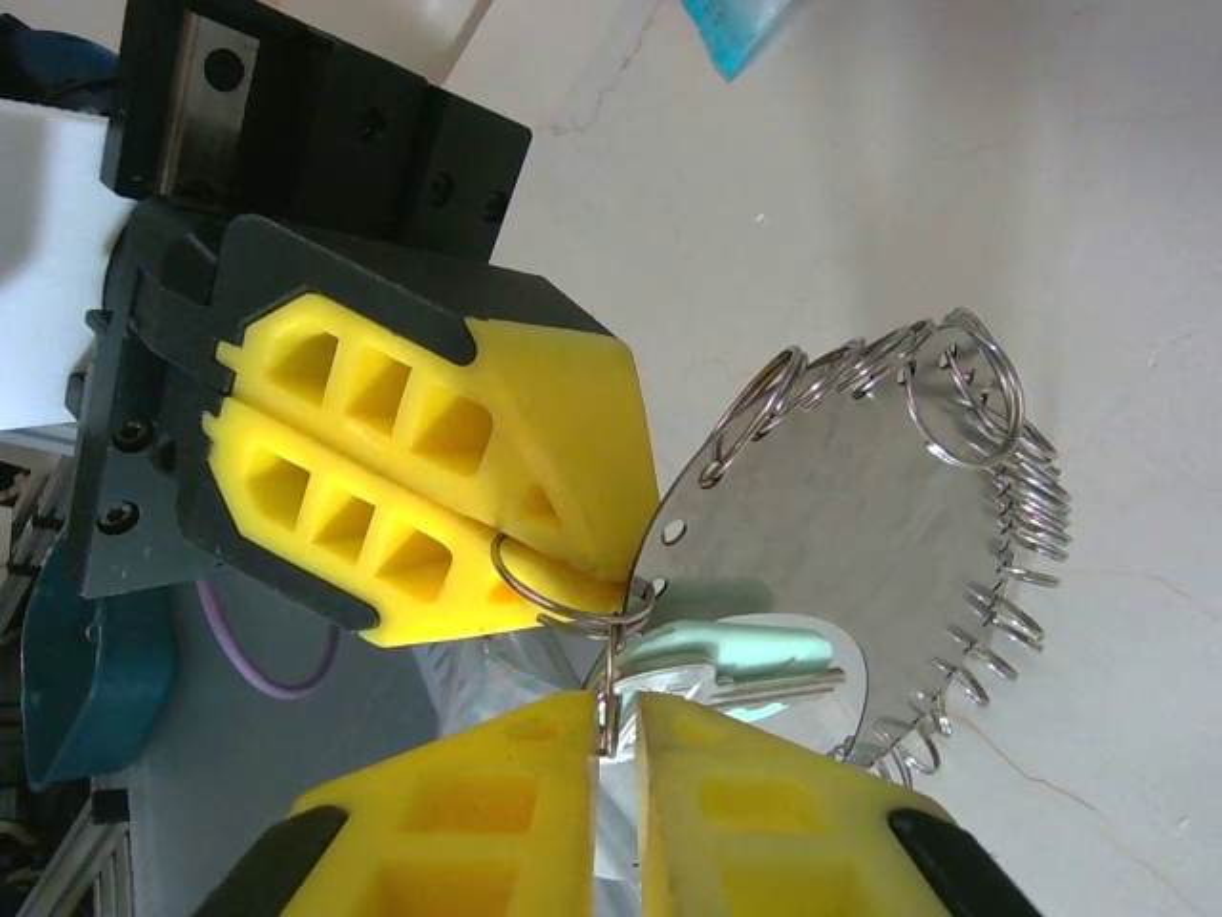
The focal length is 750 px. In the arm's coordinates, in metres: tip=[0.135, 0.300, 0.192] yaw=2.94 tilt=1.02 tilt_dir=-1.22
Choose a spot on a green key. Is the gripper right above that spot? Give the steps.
Green key: pixel (734, 660)
Going straight down, the gripper lands at: (1007, 729)
Offset right in the picture ~ 0.001 m
Offset up in the picture ~ 0.010 m
Picture right, in the arm's axes = (cos(yaw), sin(yaw)) = (cos(2.94), sin(2.94)) = (-0.980, 0.200)
Picture up, in the arm's axes = (-sin(yaw), cos(yaw)) = (-0.200, -0.980)
Move = offset right * picture right + offset up * picture up = 0.001 * (-0.980, 0.200) + 0.010 * (-0.200, -0.980) = (-0.003, -0.010) m
New position = tip + move = (0.135, 0.300) + (-0.003, -0.010) = (0.132, 0.290) m
Length of the move = sqrt((-0.003)**2 + (-0.010)**2) = 0.010 m
Lined up (within 0.02 m)? 0.010 < 0.02, so yes
